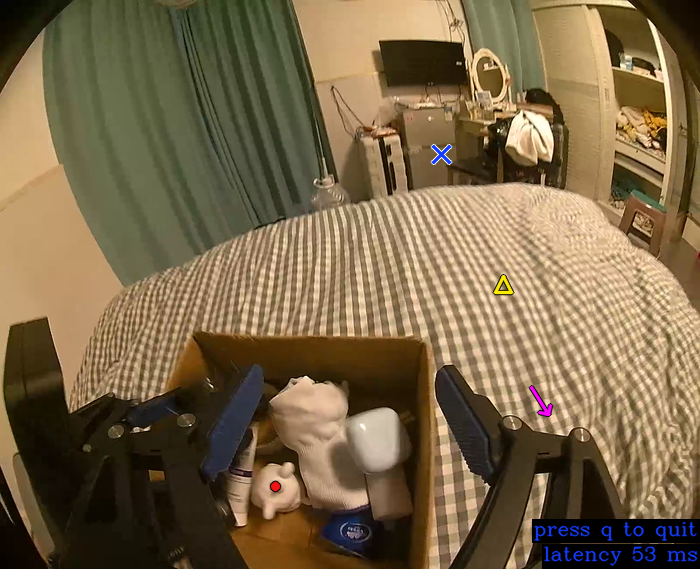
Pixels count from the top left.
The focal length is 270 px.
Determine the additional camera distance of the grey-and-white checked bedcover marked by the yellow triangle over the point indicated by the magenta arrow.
Looks like 14.5 cm.
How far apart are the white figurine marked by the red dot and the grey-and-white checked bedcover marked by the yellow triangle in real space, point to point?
About 37.4 cm, straight-line.
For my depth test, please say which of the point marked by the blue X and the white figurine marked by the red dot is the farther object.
The farther one is the point marked by the blue X.
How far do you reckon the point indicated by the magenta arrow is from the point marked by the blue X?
Roughly 202.6 cm.
